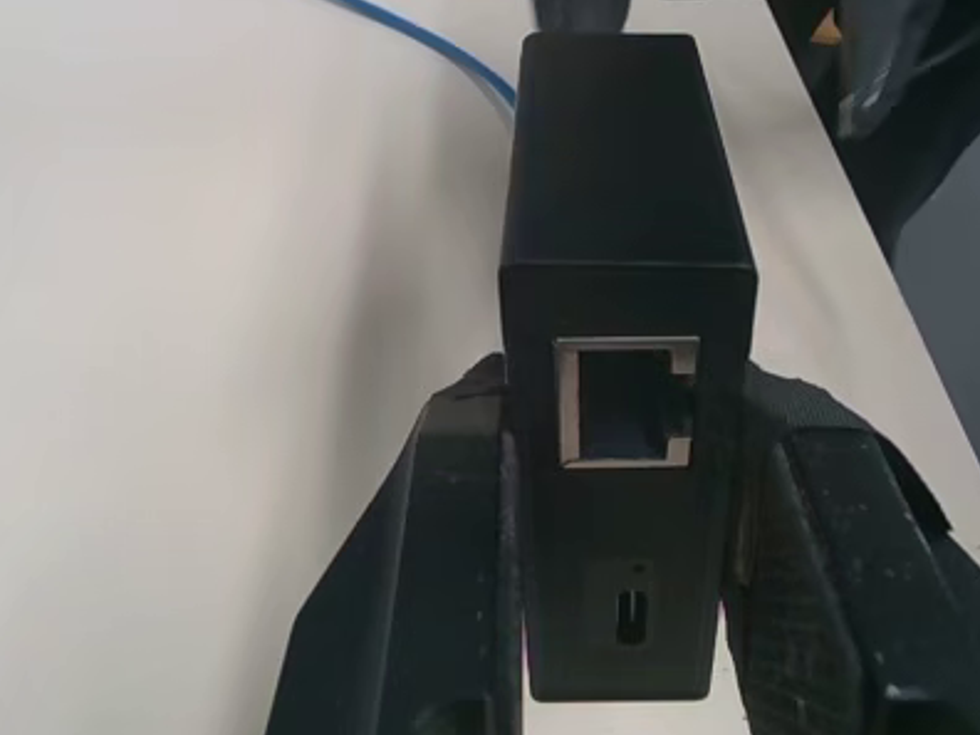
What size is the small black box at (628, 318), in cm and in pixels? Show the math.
Actual size ≈ 7.1 cm
Edge pixels: (628, 35), (628, 699)
Size in the image = 699 - 35 = 664 px
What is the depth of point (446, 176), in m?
0.331
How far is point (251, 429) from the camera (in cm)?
22.9
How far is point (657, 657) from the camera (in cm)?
9.6
